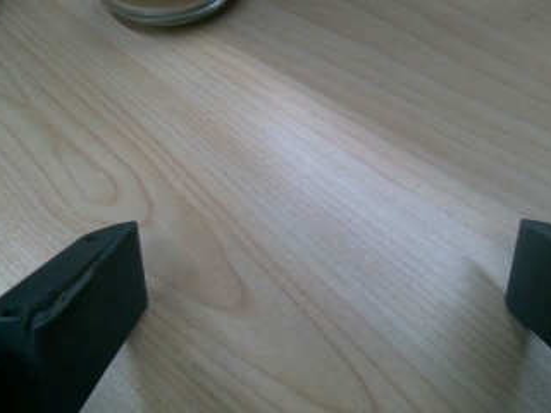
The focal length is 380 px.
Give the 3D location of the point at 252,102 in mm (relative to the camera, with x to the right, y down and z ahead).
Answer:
(-5, -22, 78)

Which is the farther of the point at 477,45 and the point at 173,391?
the point at 477,45

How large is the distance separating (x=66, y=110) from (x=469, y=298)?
84 mm

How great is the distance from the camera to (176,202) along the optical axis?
68mm

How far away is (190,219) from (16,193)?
0.033m

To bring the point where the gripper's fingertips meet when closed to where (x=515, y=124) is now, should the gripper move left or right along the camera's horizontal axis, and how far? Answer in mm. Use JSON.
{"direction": "right", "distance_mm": 35}

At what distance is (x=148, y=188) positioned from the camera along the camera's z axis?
69mm

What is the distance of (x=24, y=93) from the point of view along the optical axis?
0.082 m

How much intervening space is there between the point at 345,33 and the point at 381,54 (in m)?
0.010

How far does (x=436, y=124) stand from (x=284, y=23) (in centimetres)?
4.4

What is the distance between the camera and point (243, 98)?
0.078 metres

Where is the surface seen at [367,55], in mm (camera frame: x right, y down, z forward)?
(21, -34, 83)

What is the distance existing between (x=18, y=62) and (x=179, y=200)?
0.055 metres

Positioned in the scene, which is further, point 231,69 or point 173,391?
point 231,69

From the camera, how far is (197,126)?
7.6cm

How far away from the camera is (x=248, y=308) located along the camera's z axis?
5.8 centimetres

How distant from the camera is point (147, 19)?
88 millimetres

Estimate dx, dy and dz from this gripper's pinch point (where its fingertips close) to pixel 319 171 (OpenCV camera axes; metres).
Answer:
(-0.005, -0.013, -0.043)

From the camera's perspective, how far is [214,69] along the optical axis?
8.3cm

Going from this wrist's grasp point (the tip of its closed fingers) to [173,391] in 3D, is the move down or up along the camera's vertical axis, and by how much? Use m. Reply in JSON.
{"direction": "down", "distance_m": 0.020}

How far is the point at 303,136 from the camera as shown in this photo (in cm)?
7.3

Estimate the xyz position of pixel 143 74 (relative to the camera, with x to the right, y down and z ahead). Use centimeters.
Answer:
(-2.9, -2.9, 8.3)

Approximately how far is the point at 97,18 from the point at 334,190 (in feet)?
0.243

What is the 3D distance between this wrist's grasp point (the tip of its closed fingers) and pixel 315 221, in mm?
48
